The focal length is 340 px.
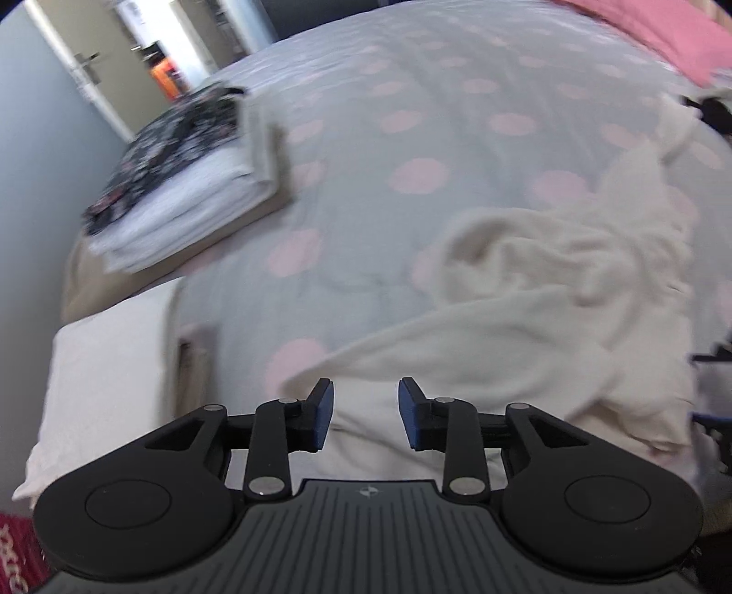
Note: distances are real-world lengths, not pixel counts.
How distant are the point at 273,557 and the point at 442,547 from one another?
0.092 ft

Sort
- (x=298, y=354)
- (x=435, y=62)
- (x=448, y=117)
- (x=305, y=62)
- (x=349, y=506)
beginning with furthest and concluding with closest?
(x=305, y=62), (x=435, y=62), (x=448, y=117), (x=298, y=354), (x=349, y=506)

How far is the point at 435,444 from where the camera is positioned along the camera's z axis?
0.101 m

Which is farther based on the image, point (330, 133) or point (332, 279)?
point (330, 133)

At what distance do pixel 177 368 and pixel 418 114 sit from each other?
0.508m

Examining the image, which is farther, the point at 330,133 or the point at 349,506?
the point at 330,133

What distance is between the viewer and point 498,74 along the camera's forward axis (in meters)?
0.527

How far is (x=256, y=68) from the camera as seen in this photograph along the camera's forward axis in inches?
38.23

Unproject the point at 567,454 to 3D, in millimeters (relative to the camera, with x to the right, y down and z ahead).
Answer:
(47, 36, 65)

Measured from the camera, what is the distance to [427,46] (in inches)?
26.59

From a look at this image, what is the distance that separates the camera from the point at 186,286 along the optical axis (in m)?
0.448

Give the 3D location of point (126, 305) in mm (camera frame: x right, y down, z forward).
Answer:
(-272, 1, 317)

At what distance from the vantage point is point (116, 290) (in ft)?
1.529

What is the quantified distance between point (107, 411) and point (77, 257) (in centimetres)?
48.3

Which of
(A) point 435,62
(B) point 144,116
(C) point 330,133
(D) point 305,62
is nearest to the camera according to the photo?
(C) point 330,133

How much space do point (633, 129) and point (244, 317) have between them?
2.139 ft

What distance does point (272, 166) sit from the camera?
0.431 meters

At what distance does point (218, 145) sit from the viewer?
1.204ft

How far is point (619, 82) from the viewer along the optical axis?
0.441m

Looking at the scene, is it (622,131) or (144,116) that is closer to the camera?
(622,131)

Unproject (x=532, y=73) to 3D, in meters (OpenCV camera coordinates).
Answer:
(0.330, -0.461, 0.507)

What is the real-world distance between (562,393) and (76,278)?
0.795 meters

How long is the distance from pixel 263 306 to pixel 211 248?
0.538 feet
